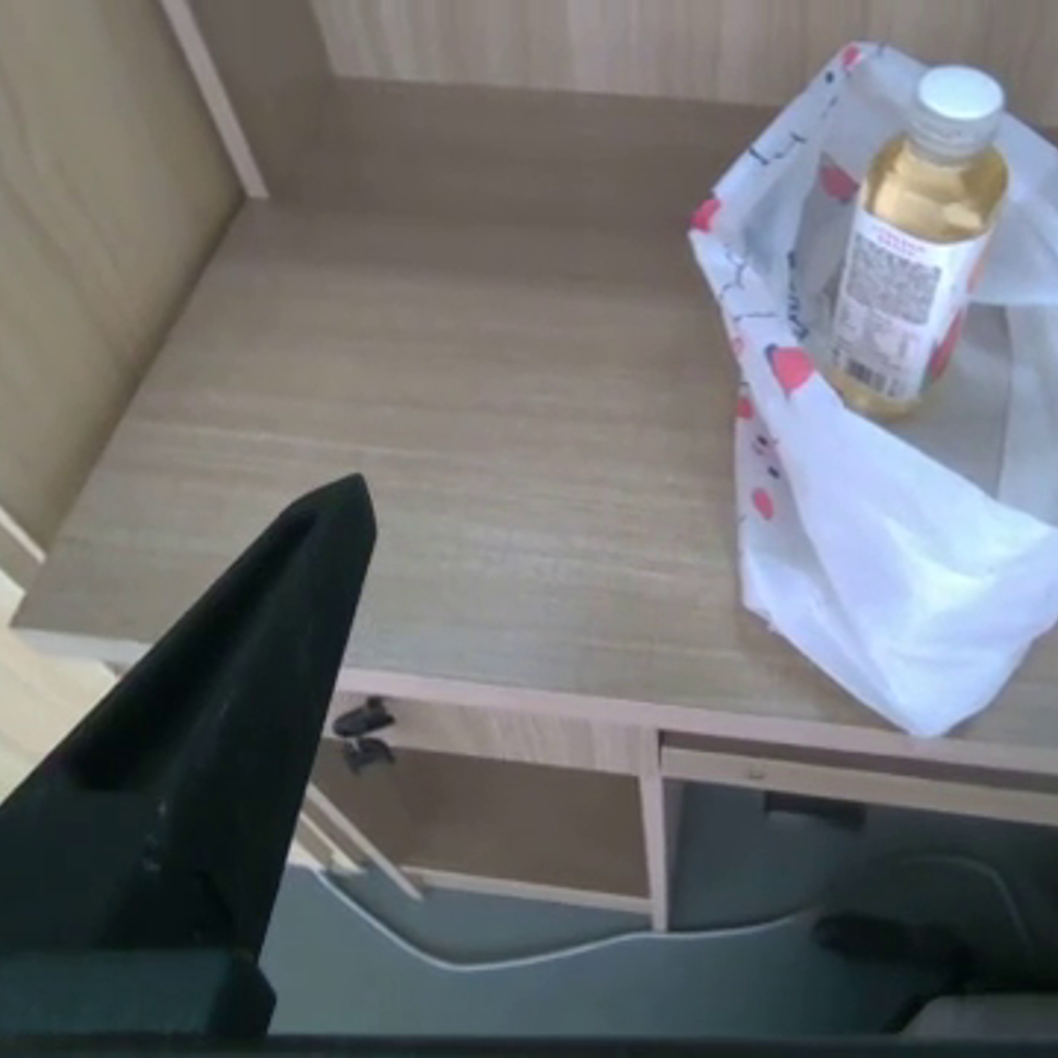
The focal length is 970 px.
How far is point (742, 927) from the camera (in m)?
1.01
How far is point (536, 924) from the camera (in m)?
1.01
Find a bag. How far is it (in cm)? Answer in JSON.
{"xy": [927, 524], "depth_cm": 35.4}
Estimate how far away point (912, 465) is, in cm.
35.6
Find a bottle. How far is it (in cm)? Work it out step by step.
Location: (933, 189)
Endpoints: (852, 219), (980, 262)
Size in pixels = sqrt((980 - 852)**2 + (262 - 219)**2) = 135 px
Real size ~ 6.0 cm
Distance from the camera = focal length * real size / size in pixels = 970 * 6.0 / 135 = 43.1 cm
